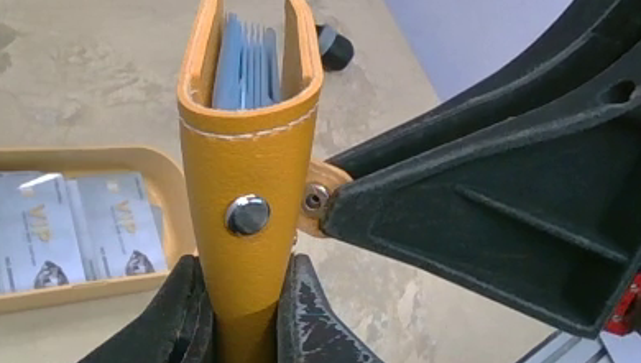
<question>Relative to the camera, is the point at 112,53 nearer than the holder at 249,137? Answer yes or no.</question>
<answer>No.</answer>
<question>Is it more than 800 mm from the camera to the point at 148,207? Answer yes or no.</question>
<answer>No.</answer>
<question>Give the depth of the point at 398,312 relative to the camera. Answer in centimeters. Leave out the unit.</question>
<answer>66.3</answer>
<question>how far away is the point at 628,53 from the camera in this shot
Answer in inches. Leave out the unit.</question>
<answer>7.3</answer>
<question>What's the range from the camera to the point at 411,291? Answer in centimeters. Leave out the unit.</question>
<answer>69.4</answer>
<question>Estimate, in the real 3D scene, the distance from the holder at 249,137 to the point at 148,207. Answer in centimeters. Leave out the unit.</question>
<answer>45.8</answer>
